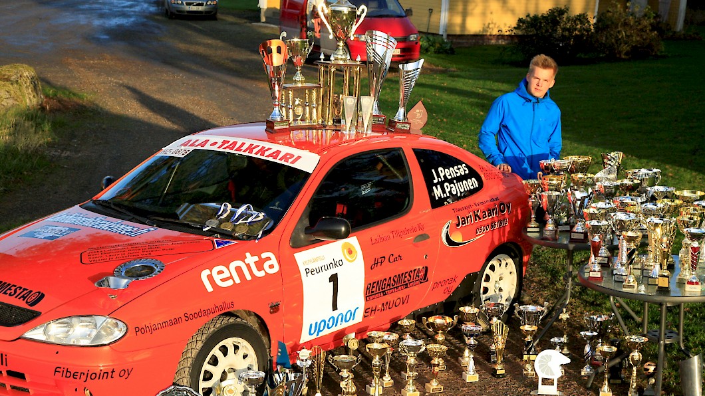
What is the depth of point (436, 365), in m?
6.211
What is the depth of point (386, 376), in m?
6.043
